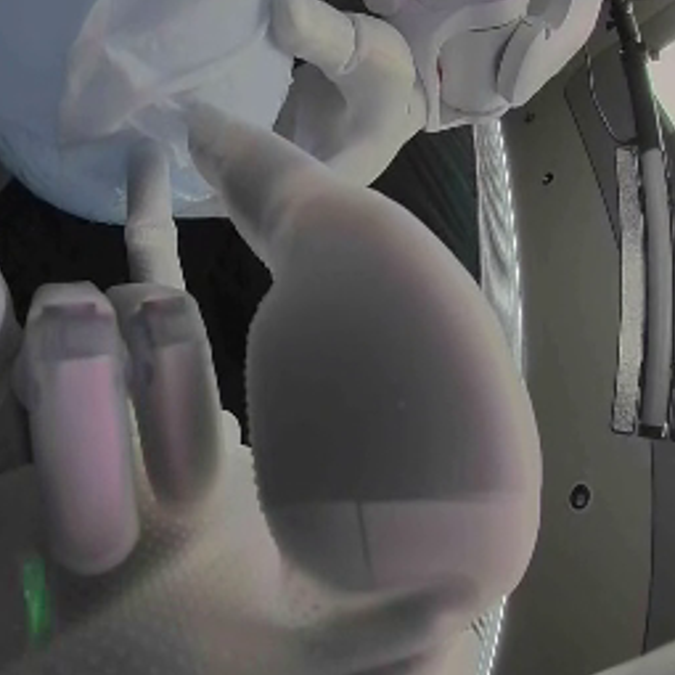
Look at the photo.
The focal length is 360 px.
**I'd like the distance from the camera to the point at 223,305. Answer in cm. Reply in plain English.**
That's 84 centimetres.

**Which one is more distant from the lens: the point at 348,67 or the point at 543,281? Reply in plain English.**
It would be the point at 543,281.

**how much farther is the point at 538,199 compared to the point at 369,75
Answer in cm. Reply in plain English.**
By about 171 centimetres.

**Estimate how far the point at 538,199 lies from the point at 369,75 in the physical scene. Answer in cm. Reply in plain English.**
About 211 centimetres.

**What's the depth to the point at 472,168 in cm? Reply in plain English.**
Roughly 222 centimetres from the viewpoint.

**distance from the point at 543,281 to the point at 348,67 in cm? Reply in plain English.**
They're about 184 centimetres apart.

